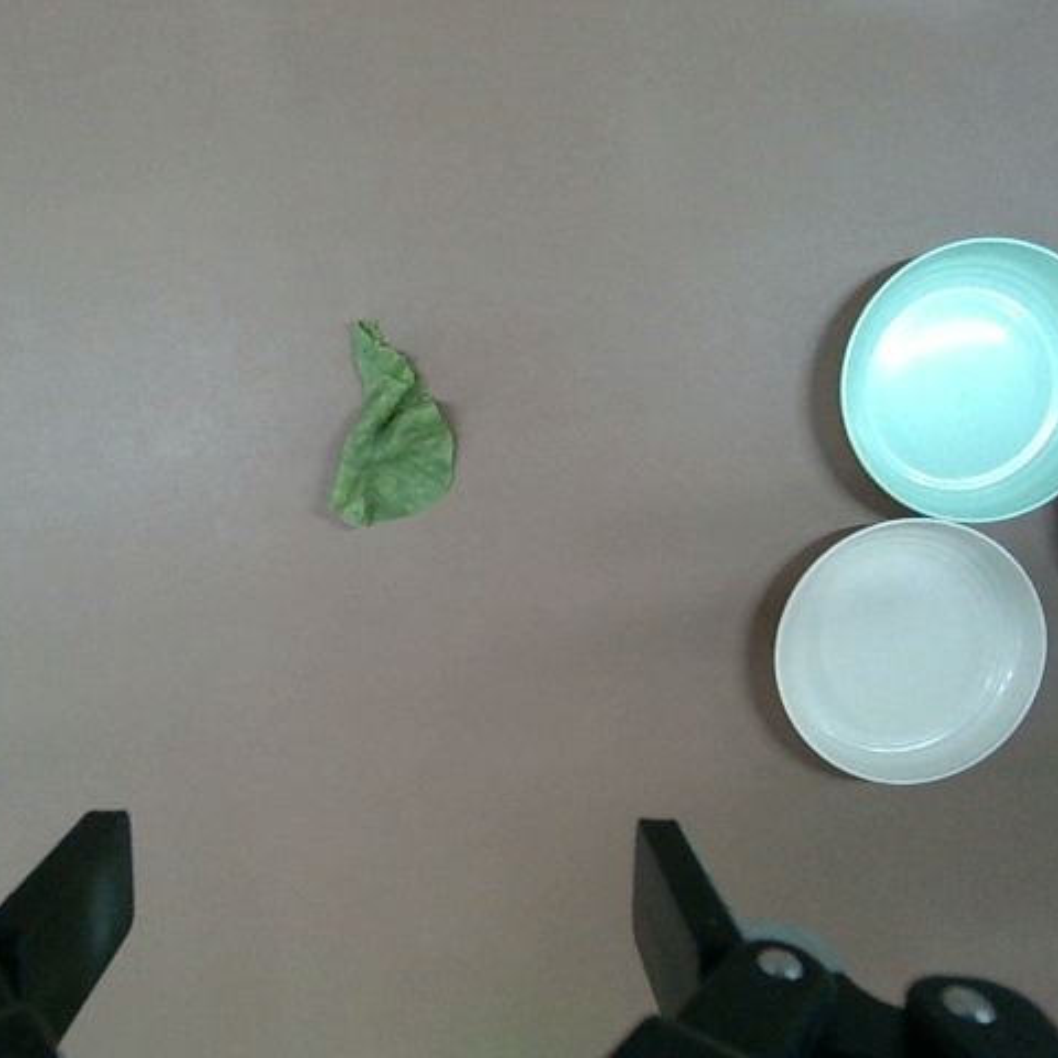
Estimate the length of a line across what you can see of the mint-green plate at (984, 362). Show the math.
Real size ≈ 19.8 cm
Opposite edges: (983, 239), (983, 521)
Apparent size = 521 − 239 = 282 px
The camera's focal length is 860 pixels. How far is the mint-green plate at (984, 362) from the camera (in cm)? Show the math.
Depth = focal length × real size ÷ apparent size = 860 × 19.8 ÷ 282 = 60.4 cm
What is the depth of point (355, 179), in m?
0.609
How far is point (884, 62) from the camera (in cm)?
59.9
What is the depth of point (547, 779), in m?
0.656
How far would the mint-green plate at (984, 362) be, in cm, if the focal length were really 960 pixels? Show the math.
Depth = focal length × real size ÷ apparent size = 960 × 19.8 ÷ 282 = 67.4 cm
